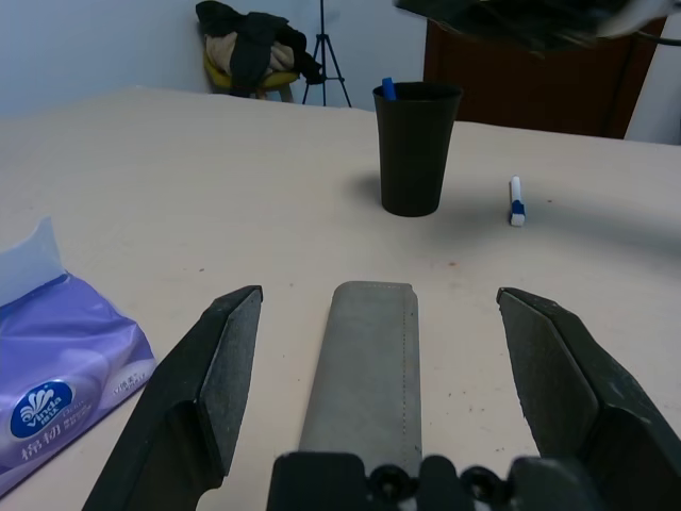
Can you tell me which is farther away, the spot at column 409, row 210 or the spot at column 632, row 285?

the spot at column 409, row 210

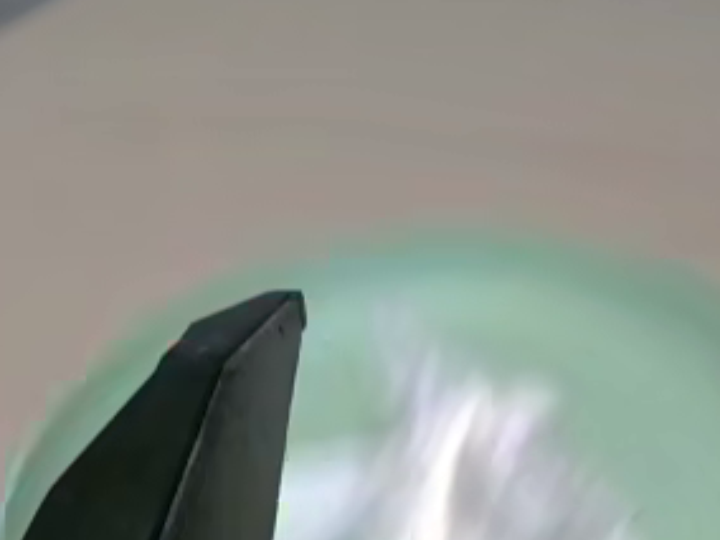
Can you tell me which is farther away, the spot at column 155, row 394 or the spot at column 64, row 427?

the spot at column 64, row 427

